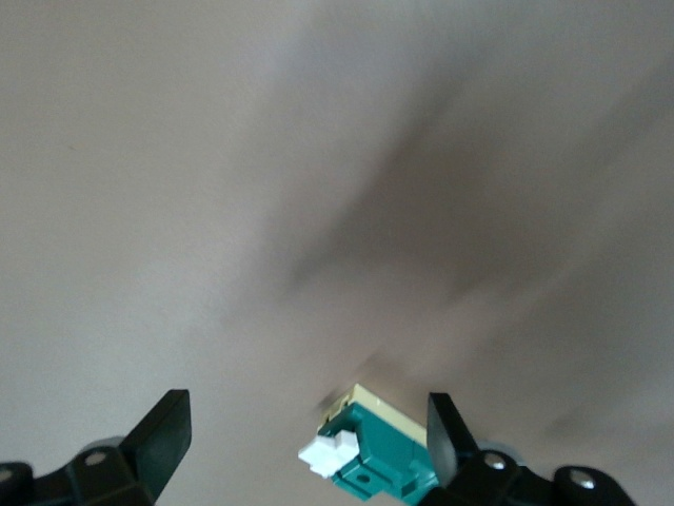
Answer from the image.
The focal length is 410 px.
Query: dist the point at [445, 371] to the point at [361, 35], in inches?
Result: 8.0 inches
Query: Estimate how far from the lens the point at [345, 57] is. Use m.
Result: 0.190 meters
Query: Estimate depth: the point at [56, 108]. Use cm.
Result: 22.2 centimeters
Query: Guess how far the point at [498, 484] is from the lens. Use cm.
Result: 9.6 centimeters
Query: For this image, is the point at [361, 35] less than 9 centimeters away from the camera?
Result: No
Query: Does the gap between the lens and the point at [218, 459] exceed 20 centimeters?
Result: Yes
